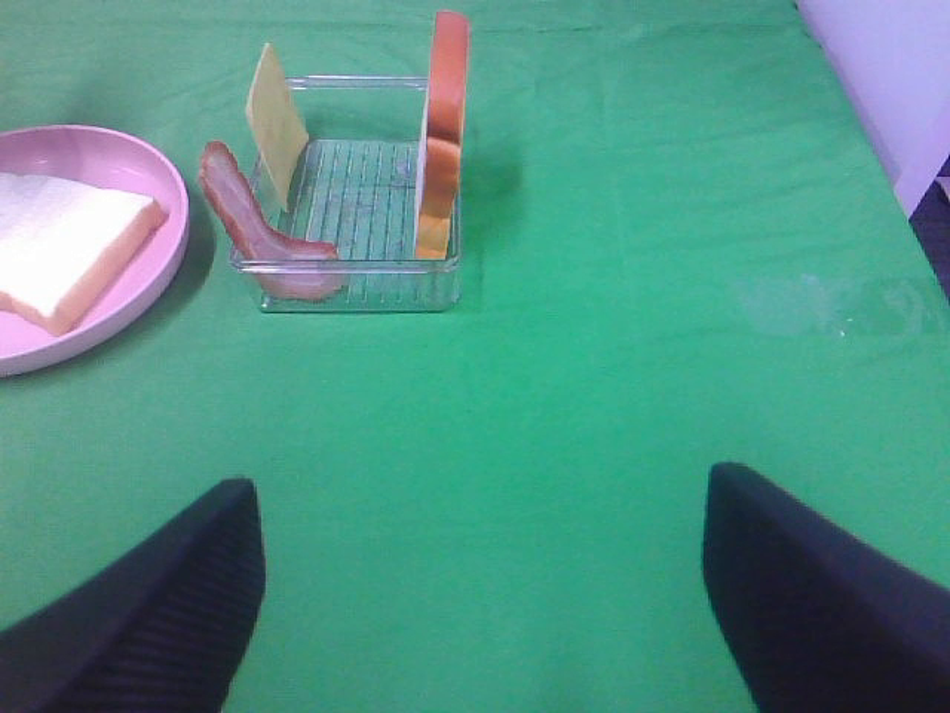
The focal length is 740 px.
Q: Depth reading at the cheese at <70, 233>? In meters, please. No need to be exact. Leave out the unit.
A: 0.46
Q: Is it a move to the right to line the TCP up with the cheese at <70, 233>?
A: No
